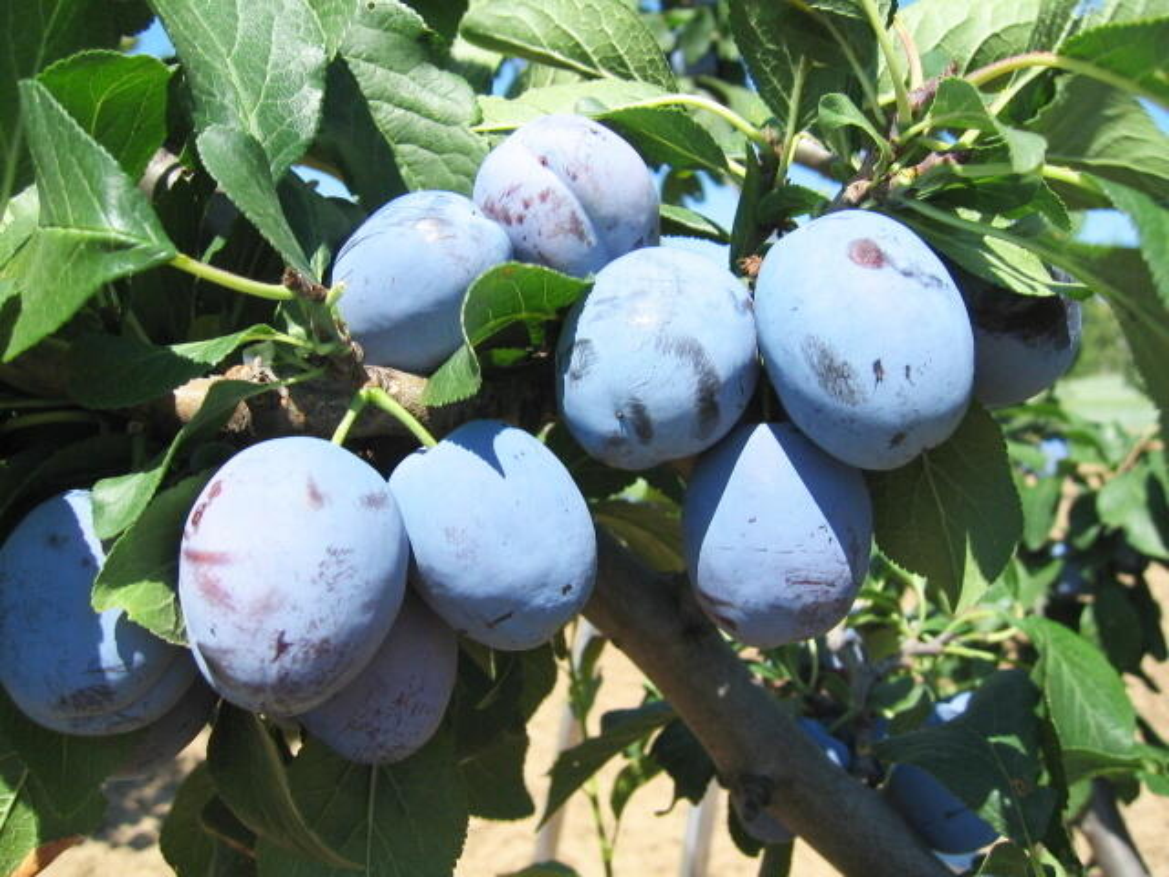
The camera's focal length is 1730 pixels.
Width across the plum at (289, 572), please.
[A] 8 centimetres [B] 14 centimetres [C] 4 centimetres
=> C
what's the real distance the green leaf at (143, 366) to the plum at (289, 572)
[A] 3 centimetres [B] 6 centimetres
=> B
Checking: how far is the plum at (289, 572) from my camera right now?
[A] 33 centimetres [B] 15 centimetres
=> A
